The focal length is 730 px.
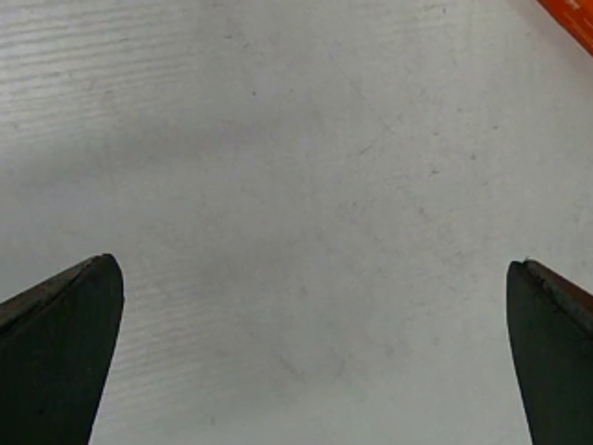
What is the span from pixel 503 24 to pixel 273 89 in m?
0.13

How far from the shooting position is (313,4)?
0.32m

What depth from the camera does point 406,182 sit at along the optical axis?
0.35 metres

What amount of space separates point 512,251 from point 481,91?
0.09 m

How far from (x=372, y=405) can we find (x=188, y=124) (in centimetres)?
16.4

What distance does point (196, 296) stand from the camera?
1.059 feet

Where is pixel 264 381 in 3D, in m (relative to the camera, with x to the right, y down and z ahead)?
(-0.014, 0.073, 0.339)

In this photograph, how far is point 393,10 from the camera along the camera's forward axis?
338 mm

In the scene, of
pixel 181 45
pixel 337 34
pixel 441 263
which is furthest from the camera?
pixel 441 263

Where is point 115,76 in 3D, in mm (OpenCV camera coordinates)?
(-74, -60, 299)

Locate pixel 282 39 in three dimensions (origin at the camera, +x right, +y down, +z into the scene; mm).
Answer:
(-6, -82, 321)

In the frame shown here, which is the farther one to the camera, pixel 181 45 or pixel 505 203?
pixel 505 203

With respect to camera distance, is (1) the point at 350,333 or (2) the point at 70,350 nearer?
(2) the point at 70,350

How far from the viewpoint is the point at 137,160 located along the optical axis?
30.7 centimetres

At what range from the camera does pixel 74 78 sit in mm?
294

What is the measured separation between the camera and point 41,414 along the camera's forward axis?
11.5cm

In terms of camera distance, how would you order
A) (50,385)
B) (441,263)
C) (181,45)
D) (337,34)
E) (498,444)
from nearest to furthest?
1. (50,385)
2. (181,45)
3. (337,34)
4. (441,263)
5. (498,444)

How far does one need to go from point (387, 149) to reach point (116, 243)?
0.13 metres

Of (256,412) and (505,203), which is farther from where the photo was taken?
(505,203)

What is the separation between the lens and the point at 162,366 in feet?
1.06

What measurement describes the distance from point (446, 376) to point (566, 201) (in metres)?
0.12

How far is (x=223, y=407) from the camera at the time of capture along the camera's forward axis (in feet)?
1.10

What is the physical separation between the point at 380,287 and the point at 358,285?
12 mm
